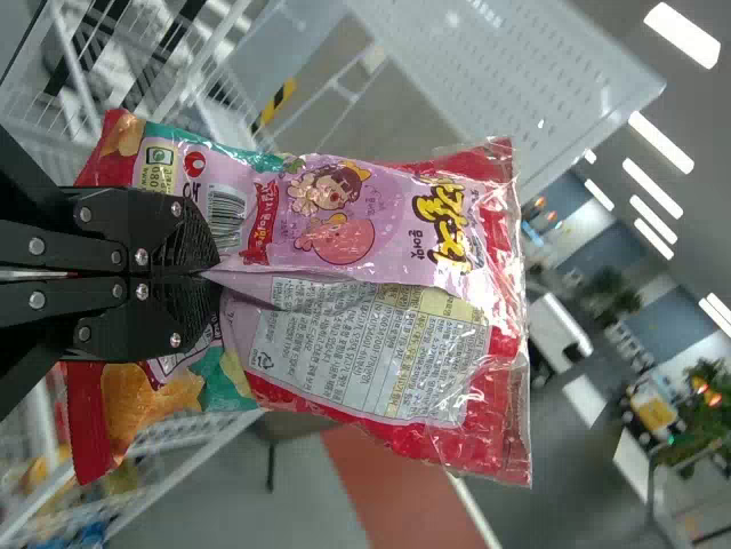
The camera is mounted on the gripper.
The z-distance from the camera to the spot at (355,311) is 16.6 centimeters.
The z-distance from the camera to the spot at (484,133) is 57.3 centimeters.
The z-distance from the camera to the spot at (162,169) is 18.7 centimeters.
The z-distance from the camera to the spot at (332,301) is 16.6 centimeters.
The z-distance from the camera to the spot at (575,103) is 52.0 centimeters.
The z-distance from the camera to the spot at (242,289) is 16.5 centimeters.
